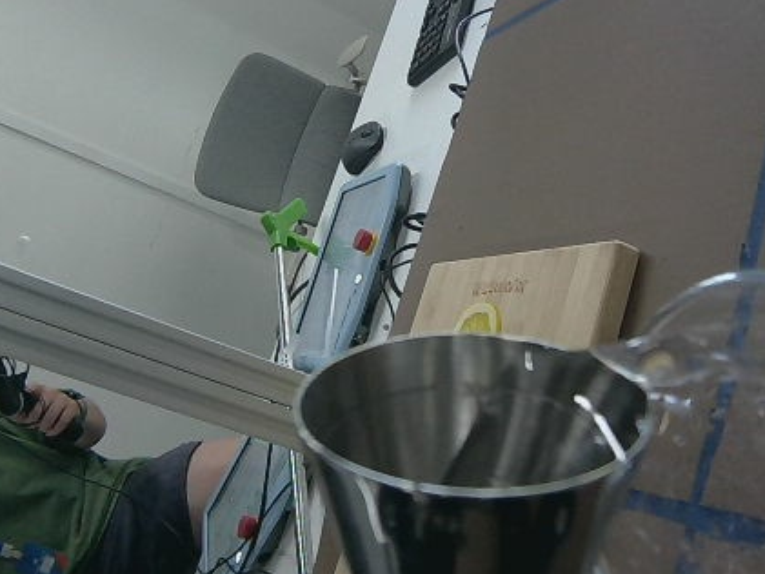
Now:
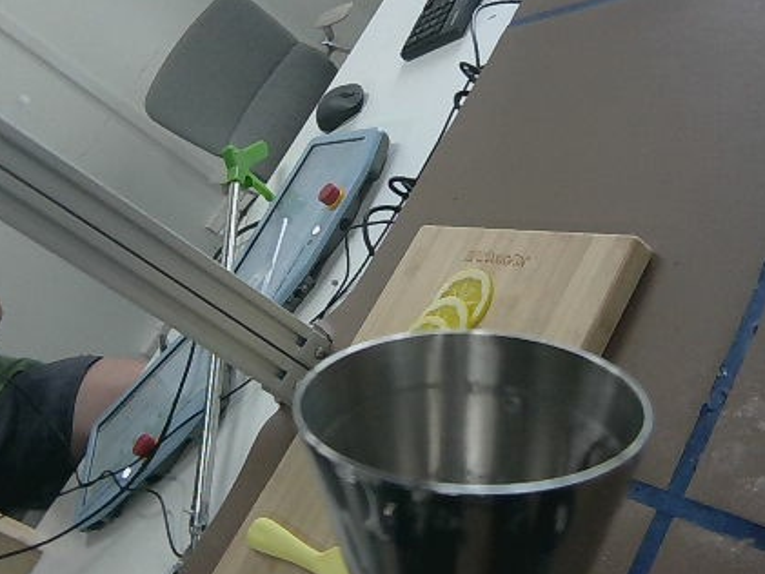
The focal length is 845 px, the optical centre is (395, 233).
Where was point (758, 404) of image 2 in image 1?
[759, 399]
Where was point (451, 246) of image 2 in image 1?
[458, 282]
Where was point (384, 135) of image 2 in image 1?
[404, 168]
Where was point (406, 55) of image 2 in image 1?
[412, 82]
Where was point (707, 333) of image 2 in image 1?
[702, 330]
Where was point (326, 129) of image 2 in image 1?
[354, 173]
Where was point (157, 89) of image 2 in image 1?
[204, 165]
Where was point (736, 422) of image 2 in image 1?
[741, 421]
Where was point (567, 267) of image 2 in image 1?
[563, 285]
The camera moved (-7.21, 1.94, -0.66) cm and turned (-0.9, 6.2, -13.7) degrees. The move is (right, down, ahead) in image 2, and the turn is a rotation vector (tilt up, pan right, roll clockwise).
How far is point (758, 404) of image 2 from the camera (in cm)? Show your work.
Same point in image 1: (759, 399)
Lens distortion: small
Corrected for the turn = (759, 399) rotated by (0.9, -6.2, 13.7) degrees = (609, 447)
Parallax in x = 609 − 758 = -149 px
Pixels from centre = 609 − 395 = 214 px
Depth = (focal length × move right − pixels from centre × move ahead) / parallax = (845 × (-7.21) − 214 × (-0.66)) / (-149) = (-6092.45 − (-141.24)) / (-149) = -5951.21 / (-149) = 39.9 cm
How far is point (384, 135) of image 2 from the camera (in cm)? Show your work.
Same point in image 1: (404, 168)
Lens distortion: small
Corrected for the turn = (404, 168) rotated by (0.9, -6.2, 13.7) degrees = (330, 148)
Parallax in x = 330 − 384 = -54 px
Pixels from centre = 330 − 395 = -65 px
Depth = (focal length × move right − pixels from centre × move ahead) / parallax = (845 × (-7.21) − (-65) × (-0.66)) / (-54) = (-6092.45 − 42.9) / (-54) = -6135.35 / (-54) = 113.6 cm
